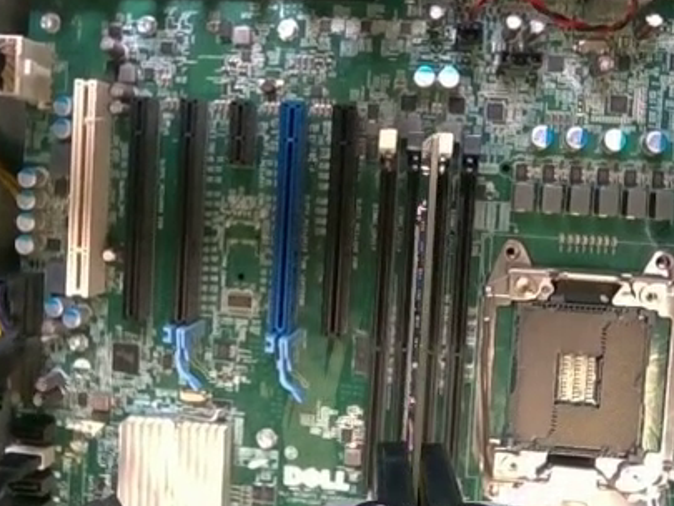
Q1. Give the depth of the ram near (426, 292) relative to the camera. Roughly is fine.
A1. Approx. 26 cm

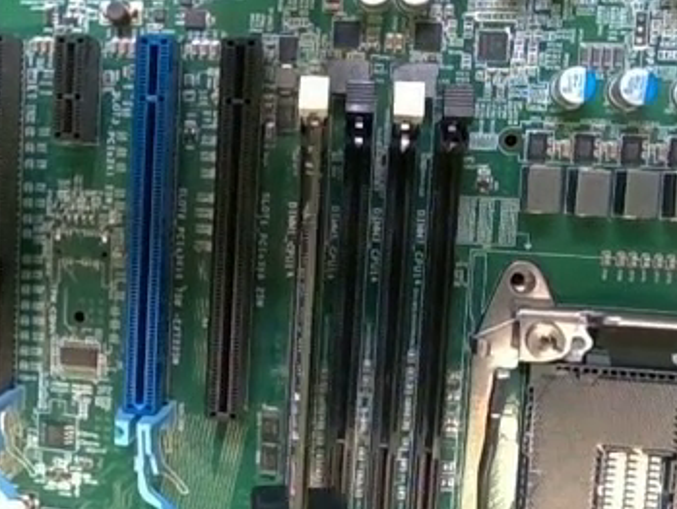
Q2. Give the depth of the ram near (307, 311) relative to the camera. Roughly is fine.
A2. Approx. 19 cm

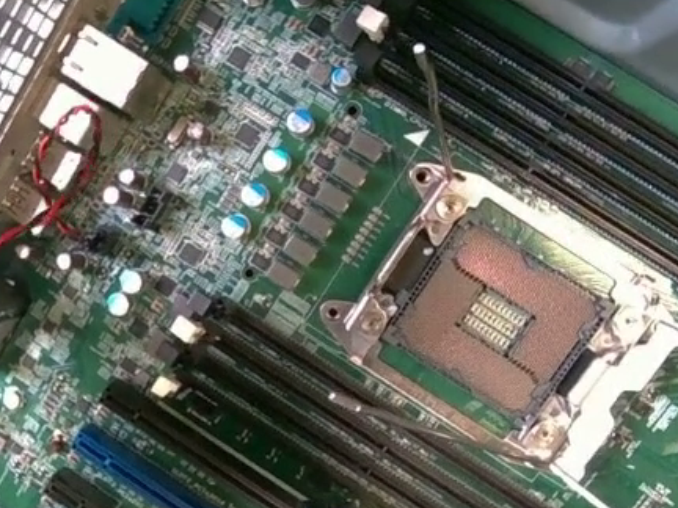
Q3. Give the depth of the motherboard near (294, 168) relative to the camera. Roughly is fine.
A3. Approx. 22 cm

